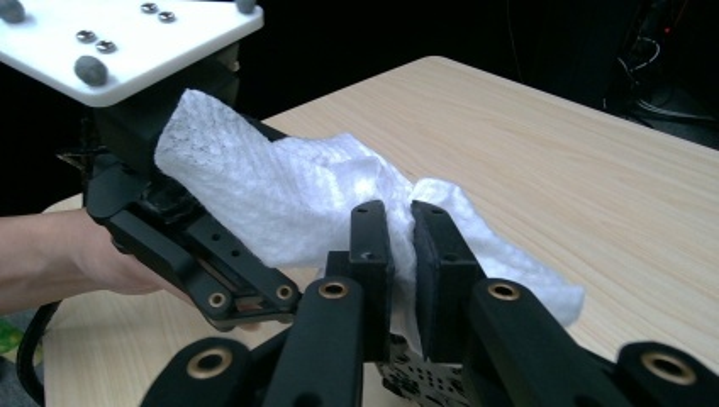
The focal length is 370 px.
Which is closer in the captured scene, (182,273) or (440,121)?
(182,273)

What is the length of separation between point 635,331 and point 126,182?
1.014ft

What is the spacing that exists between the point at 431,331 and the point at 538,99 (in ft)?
1.608

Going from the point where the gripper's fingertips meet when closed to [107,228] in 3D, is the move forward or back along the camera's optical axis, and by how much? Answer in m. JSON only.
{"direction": "forward", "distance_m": 0.023}

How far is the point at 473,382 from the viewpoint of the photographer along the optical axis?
2.76 inches

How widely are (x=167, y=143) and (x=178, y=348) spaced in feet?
0.775

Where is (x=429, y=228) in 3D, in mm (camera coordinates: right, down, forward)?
(17, 6, 88)

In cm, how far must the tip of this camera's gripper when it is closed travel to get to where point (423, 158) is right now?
30.7

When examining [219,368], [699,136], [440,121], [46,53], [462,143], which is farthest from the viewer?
[699,136]

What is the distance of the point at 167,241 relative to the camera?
12.9 cm

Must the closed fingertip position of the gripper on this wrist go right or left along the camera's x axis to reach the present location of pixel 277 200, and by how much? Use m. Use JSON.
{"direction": "left", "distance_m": 0.028}

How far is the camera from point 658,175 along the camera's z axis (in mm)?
355

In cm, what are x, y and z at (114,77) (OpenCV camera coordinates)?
(-6.5, -3.4, 9.8)

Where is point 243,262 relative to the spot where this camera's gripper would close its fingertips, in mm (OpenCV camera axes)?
(-50, 12, 19)

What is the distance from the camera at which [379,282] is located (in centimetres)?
7.3

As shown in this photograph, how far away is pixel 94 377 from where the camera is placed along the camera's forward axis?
0.253 m

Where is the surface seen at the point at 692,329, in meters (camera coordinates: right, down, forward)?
(0.222, 0.083, 0.243)

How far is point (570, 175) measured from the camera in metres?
0.366

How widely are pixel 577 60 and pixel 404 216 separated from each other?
1508mm

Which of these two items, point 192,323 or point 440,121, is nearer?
point 192,323

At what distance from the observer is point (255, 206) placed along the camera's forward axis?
8.6cm

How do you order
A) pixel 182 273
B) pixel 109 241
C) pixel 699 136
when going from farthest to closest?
pixel 699 136 → pixel 109 241 → pixel 182 273

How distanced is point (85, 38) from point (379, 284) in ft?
0.343

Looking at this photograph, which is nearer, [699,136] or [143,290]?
[143,290]

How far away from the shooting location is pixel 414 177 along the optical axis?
38.5cm

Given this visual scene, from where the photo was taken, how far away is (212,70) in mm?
128

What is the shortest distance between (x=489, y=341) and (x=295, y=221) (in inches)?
1.97
